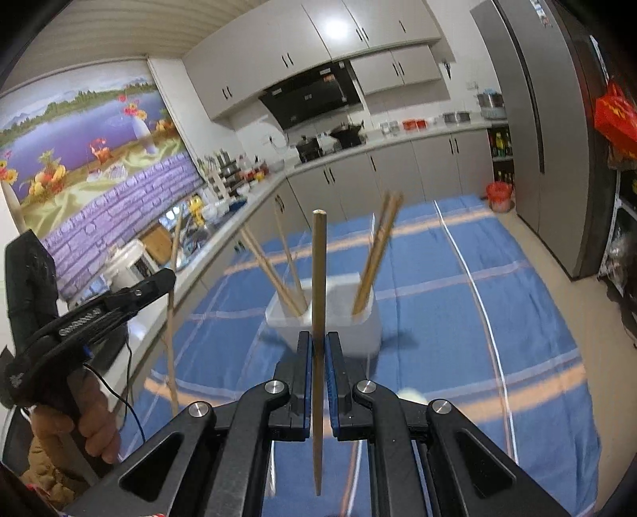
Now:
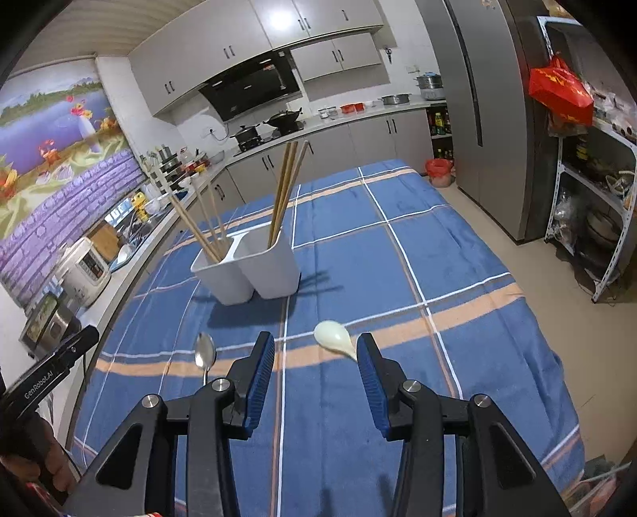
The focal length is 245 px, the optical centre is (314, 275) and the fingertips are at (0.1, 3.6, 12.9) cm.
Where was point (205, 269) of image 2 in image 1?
[282, 320]
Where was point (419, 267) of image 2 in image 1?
[500, 336]
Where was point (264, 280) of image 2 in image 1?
[345, 337]
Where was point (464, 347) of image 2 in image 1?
[530, 428]
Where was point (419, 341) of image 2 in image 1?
[493, 419]
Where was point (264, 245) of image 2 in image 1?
[351, 305]
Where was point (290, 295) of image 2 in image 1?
[371, 357]
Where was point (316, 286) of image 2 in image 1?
[398, 347]
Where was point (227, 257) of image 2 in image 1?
[308, 311]
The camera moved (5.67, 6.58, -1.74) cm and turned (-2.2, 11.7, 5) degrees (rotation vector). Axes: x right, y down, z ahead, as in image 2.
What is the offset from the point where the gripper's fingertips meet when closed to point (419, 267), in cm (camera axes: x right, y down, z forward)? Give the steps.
In image 1: (500, 336)
Lens distortion: too large to triangulate
Depth by eye ≈ 32.3 cm
Right of the camera ≈ 14.7 cm
Down from the camera ≈ -1.1 cm
Offset = (right, down, depth) - fingertips = (14.7, -1.1, 32.3) - (0.1, 3.6, 12.9) = (14.6, -4.7, 19.4) cm
Between the fingers? no
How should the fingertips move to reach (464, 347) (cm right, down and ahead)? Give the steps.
In image 1: (530, 428)
Lens distortion: too large to triangulate
Depth by eye ≈ 21.7 cm
Right of the camera ≈ 15.9 cm
Down from the camera ≈ 7.7 cm
Offset = (right, down, depth) - fingertips = (15.9, 7.7, 21.7) - (0.1, 3.6, 12.9) = (15.8, 4.1, 8.8) cm
Between the fingers? no
